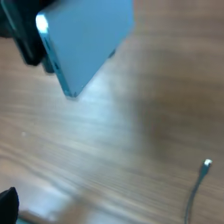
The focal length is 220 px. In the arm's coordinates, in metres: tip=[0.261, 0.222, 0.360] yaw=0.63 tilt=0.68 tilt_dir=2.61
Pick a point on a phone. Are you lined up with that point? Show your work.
Phone: pixel (89, 40)
Going straight down, the gripper lands at: (180, 170)
Error right in the image ~ -0.053 m
Error up in the image ~ 0.120 m
Image right, in the arm's axes = (cos(yaw), sin(yaw)) = (cos(0.63), sin(0.63)) = (0.808, 0.589)
Image up, in the arm's axes = (-sin(yaw), cos(yaw)) = (-0.589, 0.808)
Move = error right * image right + error up * image up = -0.053 * (0.808, 0.589) + 0.120 * (-0.589, 0.808) = (-0.114, 0.066) m
New position = tip + move = (0.261, 0.222) + (-0.114, 0.066) = (0.147, 0.288) m
Distance to move = sqrt((-0.114)**2 + 0.066**2) = 0.132 m
Lined up (within 0.02 m)? 0.132 >= 0.02, so no
